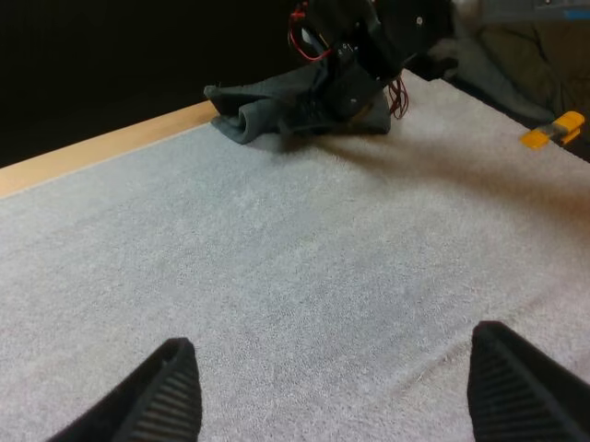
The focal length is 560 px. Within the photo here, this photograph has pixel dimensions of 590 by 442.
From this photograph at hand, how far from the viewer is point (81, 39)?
28.10 inches

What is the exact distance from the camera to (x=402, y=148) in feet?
2.34

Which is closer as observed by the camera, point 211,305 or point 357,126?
point 211,305

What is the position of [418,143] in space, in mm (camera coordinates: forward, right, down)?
(724, 139, -113)

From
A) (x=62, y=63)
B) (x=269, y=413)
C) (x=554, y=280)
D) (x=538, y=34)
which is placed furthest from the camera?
(x=538, y=34)

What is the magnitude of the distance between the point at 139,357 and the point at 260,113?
0.33 metres

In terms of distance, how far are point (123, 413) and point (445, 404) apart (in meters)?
0.42

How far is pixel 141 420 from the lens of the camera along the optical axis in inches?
3.01

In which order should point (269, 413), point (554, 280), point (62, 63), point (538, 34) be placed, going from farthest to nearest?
point (538, 34) → point (62, 63) → point (554, 280) → point (269, 413)

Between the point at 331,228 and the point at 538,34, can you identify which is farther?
the point at 538,34

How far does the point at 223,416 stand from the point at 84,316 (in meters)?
0.16

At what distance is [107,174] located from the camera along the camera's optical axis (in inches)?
25.29

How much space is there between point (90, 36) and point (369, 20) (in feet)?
1.28

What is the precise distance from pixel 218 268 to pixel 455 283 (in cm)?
23.3

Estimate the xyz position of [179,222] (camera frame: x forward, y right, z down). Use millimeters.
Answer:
(592, -139, -9)

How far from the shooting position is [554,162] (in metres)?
0.71

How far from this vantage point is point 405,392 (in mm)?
463

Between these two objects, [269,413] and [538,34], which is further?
[538,34]

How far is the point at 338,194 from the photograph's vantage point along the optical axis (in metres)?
0.64

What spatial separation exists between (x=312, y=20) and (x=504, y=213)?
0.30 m

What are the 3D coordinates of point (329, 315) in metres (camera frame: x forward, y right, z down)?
(0.516, 0.017, 0.078)

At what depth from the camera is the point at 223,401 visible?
0.45 meters

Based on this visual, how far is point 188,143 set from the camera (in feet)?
2.27
